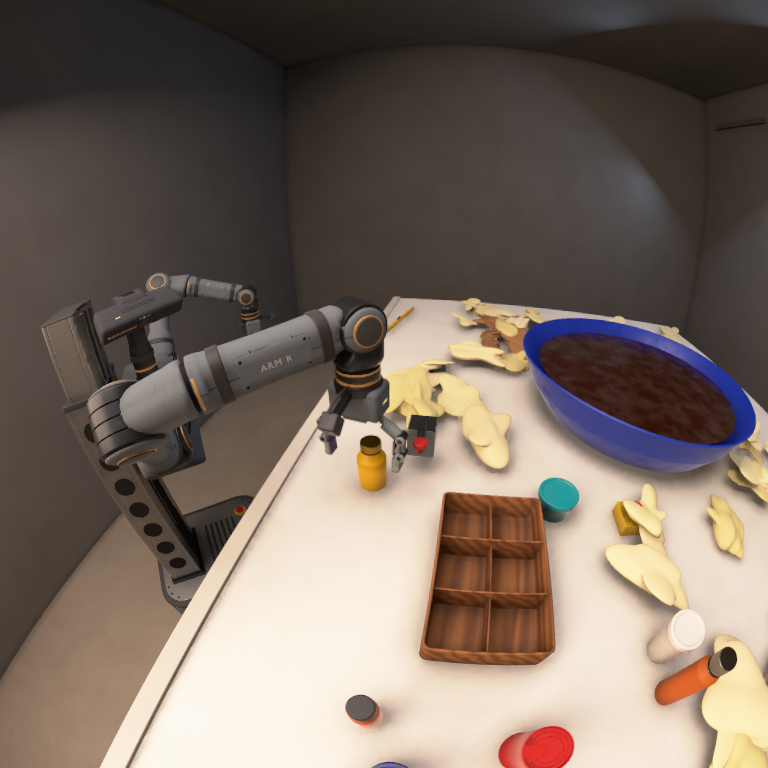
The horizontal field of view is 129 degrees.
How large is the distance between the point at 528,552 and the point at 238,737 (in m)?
0.470

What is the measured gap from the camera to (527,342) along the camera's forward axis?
2.785 feet

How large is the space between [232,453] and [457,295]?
225.7 cm

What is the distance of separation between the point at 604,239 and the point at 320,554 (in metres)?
3.169

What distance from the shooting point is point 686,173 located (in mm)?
1787

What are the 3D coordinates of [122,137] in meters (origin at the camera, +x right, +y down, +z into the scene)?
(-1.307, -1.232, 1.017)

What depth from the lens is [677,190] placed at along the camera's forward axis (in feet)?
6.250

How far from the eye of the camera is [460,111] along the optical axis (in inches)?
83.81

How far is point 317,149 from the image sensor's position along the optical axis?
2514 millimetres

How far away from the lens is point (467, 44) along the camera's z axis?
1.760 meters

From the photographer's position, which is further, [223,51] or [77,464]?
[223,51]

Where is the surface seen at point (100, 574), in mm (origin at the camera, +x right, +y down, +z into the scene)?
(-1306, 877, 1003)

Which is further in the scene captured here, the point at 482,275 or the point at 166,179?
the point at 482,275

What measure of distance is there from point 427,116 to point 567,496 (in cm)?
296.2

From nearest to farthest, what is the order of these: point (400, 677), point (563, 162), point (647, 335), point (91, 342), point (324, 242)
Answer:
1. point (400, 677)
2. point (91, 342)
3. point (647, 335)
4. point (563, 162)
5. point (324, 242)

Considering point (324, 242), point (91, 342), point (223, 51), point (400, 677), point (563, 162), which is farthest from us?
point (324, 242)

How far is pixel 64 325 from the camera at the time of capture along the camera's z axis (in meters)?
0.476

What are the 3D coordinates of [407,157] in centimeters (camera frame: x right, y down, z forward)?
(19.8, -190.9, 242.8)

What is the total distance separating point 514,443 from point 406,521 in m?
0.310

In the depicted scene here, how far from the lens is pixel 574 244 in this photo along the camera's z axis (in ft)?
8.091

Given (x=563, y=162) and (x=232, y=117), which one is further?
(x=563, y=162)

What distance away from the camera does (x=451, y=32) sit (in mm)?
1586

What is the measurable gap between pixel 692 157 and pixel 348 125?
3.215 metres
